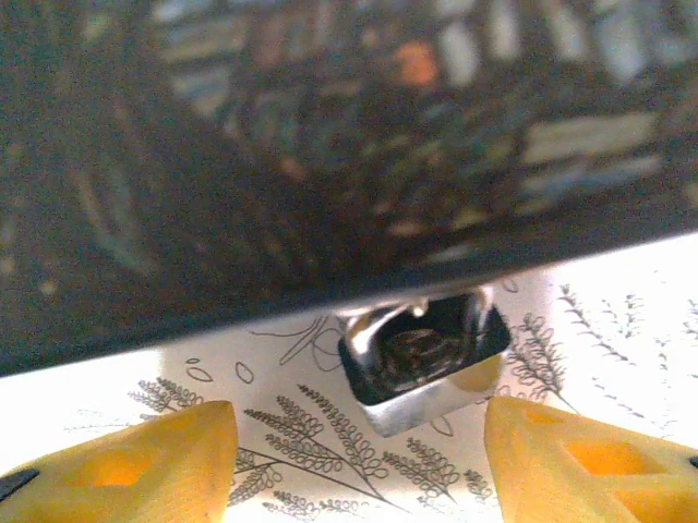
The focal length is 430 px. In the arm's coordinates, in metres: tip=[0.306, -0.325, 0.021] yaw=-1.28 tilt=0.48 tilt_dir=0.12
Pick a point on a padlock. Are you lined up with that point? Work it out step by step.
Padlock: at (419, 359)
Going straight down, the gripper lands at: (358, 409)
Error right in the image ≈ 0.010 m
Error up in the image ≈ 0.016 m
Image right, in the arm's axes = (cos(yaw), sin(yaw)) = (cos(-1.28), sin(-1.28)) = (0.287, -0.958)
Image up, in the arm's axes = (-sin(yaw), cos(yaw)) = (0.958, 0.287)
Move = error right · image right + error up · image up = 0.010 · (0.287, -0.958) + 0.016 · (0.958, 0.287) = (0.018, -0.005) m
Target = tip + move = (0.306, -0.325) + (0.018, -0.005) = (0.324, -0.330) m
Length of the move = √(0.018² + (-0.005)²) = 0.019 m
Lined up (within 0.02 m)? 0.019 < 0.02, so yes
